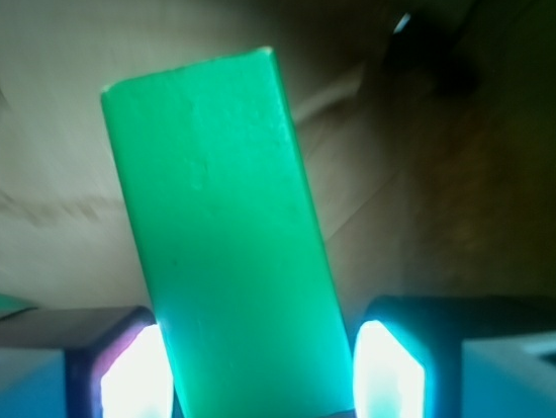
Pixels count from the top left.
Between pixel x=8, y=142 and pixel x=66, y=31, what's the distance? Report lengths in cm. Answer in JSON. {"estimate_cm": 4.4}
Between pixel x=367, y=175 and pixel x=343, y=20, what's the distance? Report lengths in cm. Answer in JSON. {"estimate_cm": 6.1}
Between pixel x=103, y=173 and pixel x=396, y=217, what's the distance? Report lengths in cm. Answer in JSON. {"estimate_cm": 11.3}
State how much farther from the camera pixel x=343, y=20 is than pixel x=30, y=80. Report lengths in cm. Answer in JSON. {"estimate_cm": 2.7}
Which one is closer to the lens, pixel x=103, y=173 or pixel x=367, y=175, in this image? Answer in JSON. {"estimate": "pixel x=103, y=173"}
Pixel x=8, y=142 — depth? Report lengths in cm. Answer in JSON. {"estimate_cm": 9.8}
